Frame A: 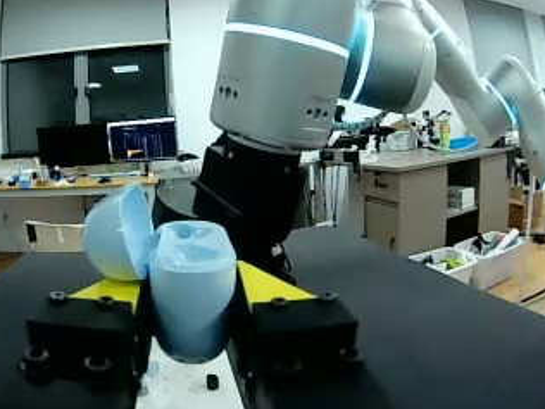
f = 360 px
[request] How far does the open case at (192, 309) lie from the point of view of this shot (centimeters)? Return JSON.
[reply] {"value_cm": 10}
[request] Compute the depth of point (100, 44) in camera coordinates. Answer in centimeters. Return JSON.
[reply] {"value_cm": 251}
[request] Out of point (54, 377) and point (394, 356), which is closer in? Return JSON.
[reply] {"value": "point (54, 377)"}
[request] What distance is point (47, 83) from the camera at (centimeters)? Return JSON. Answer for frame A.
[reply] {"value_cm": 249}
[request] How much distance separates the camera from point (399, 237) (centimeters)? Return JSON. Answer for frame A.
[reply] {"value_cm": 185}
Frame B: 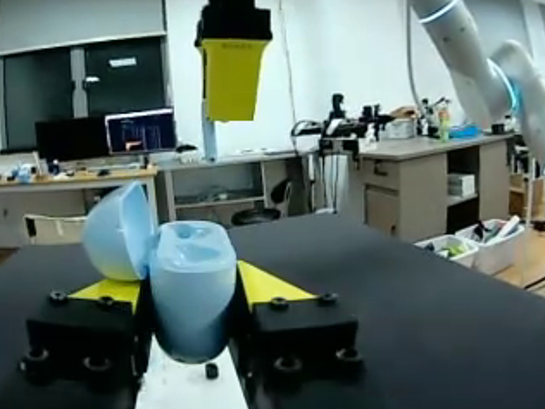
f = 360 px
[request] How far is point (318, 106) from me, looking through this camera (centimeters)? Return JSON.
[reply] {"value_cm": 299}
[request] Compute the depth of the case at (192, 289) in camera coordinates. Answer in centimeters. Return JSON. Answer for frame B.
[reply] {"value_cm": 10}
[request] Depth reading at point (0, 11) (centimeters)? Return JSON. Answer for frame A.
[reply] {"value_cm": 215}
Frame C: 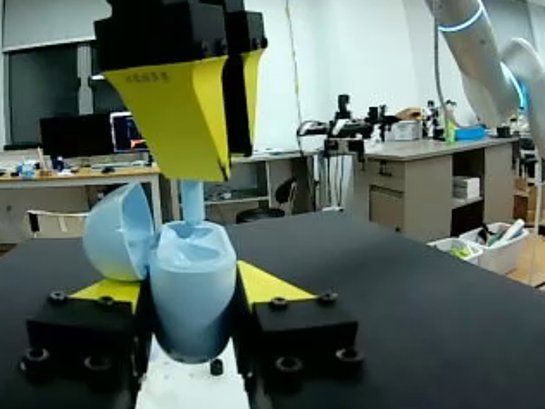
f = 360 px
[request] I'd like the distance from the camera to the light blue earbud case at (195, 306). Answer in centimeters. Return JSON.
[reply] {"value_cm": 9}
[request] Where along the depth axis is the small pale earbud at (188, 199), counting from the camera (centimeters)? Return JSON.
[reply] {"value_cm": 12}
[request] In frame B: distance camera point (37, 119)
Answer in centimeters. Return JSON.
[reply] {"value_cm": 250}
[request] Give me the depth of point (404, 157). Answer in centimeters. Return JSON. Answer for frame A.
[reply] {"value_cm": 212}
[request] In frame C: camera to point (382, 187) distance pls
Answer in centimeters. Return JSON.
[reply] {"value_cm": 201}
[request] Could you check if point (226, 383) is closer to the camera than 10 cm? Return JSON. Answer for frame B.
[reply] {"value": false}
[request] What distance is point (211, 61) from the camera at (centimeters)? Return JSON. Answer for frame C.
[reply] {"value_cm": 7}
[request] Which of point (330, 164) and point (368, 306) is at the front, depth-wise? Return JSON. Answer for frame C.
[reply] {"value": "point (368, 306)"}
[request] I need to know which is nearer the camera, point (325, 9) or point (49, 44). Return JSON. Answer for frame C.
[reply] {"value": "point (49, 44)"}
